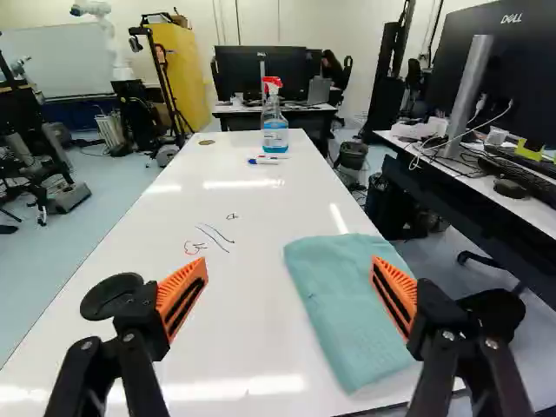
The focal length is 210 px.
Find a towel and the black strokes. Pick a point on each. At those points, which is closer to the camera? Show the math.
Towel: at (343, 313), depth ≈ 29.1 cm
Black strokes: at (215, 237), depth ≈ 45.1 cm
Comparison: 29.1 < 45.1
Answer: towel
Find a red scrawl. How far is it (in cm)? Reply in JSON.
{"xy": [194, 248], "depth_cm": 42.4}
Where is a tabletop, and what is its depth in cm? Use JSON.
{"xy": [226, 313], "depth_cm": 31.0}
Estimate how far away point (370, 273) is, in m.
0.34
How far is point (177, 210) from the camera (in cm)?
53.9
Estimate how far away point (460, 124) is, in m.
0.72
